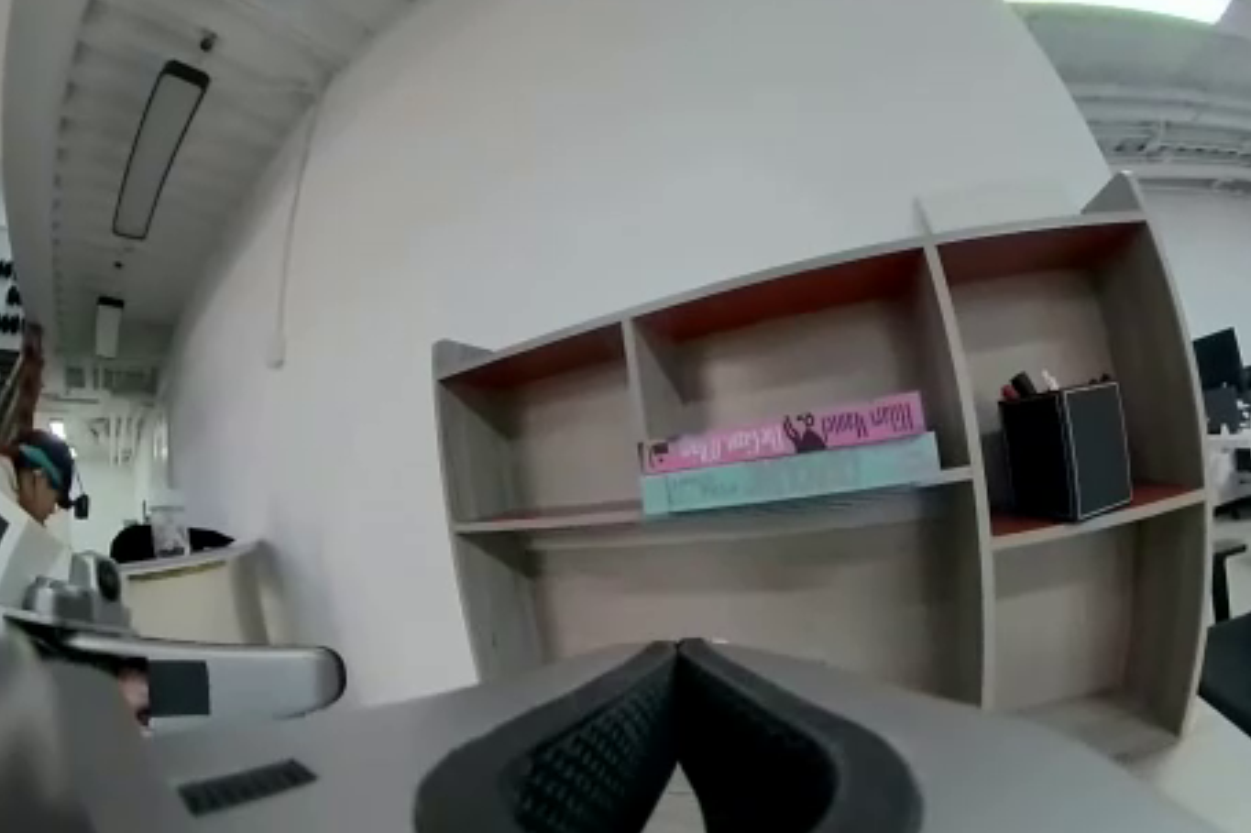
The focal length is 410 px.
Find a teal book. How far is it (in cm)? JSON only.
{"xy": [897, 463], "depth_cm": 29.0}
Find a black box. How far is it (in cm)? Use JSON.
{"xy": [1043, 443], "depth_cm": 30.7}
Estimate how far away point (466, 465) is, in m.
0.557
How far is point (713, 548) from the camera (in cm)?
52.8
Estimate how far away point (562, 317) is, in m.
0.665
